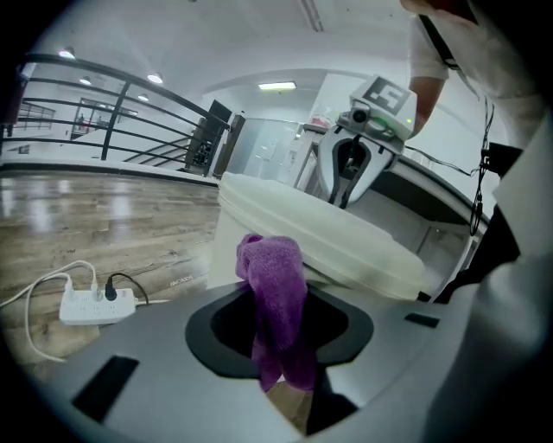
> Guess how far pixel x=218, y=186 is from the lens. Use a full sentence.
From the lens, pixel x=218, y=186 is about 2.057 meters away.
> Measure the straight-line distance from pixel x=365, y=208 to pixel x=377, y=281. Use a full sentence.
Going straight from pixel x=365, y=208 to pixel x=377, y=281 covers 1.292 meters.
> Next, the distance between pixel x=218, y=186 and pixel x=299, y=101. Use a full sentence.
A string stretched from pixel x=218, y=186 to pixel x=299, y=101 would measure 3.194 meters.
